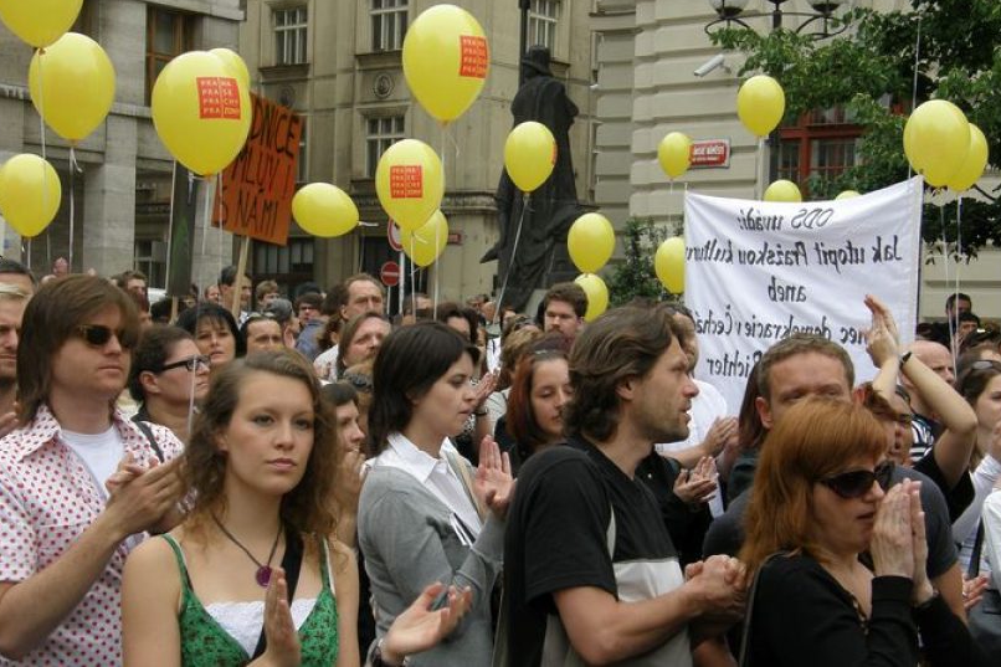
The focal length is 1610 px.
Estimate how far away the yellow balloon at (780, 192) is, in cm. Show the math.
Edge pixels: (762, 196), (802, 196)
Actual span ~ 37.0 cm
Span in pixels = 802 - 762 = 40 px
Distance from the camera = focal length * actual span / span in pixels = 1610 * 37.0 / 40 = 1489.2 cm
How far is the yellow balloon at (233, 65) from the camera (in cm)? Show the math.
Edge pixels: (211, 49), (250, 89)
Actual span ~ 36.5 cm
Span in pixels = sqrt((250 - 211)**2 + (89 - 49)**2) = 56 px
Distance from the camera = focal length * actual span / span in pixels = 1610 * 36.5 / 56 = 1049.4 cm
